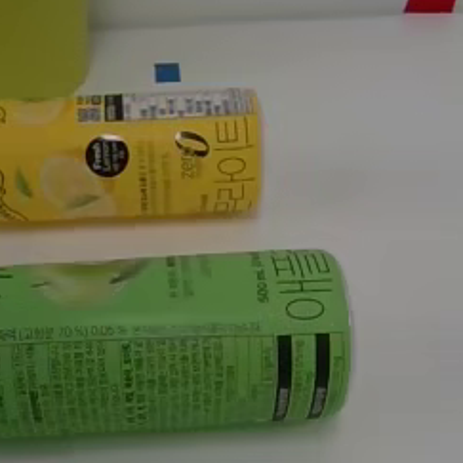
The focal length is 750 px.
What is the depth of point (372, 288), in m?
0.35
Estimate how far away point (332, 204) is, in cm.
41.4
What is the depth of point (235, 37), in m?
0.62
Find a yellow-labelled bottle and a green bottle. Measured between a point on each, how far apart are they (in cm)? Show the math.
Yellow-labelled bottle: pixel (147, 151), depth ≈ 36.6 cm
Green bottle: pixel (250, 338), depth ≈ 24.9 cm
Difference across the image ≈ 9.4 cm
Depth difference = 36.6 − 24.9 = 11.7 cm
Straight-line distance = √(difference across the image² + depth difference²) = √(9.4² + 11.7²) = 15.0 cm
